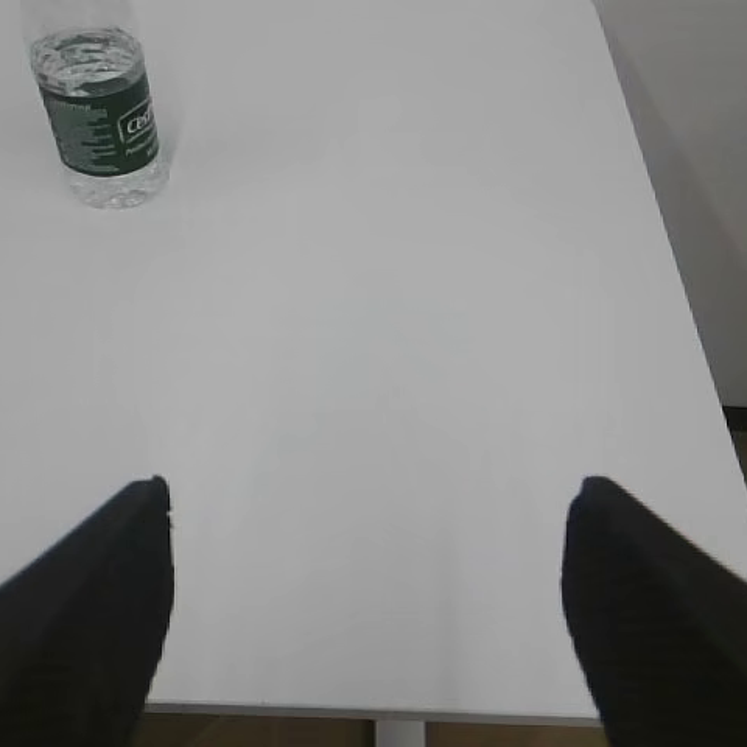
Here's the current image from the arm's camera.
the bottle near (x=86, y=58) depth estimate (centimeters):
40.6
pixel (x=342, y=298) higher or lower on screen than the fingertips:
higher
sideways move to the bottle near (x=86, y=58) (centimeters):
14.0 to the left
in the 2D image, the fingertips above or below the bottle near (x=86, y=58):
below
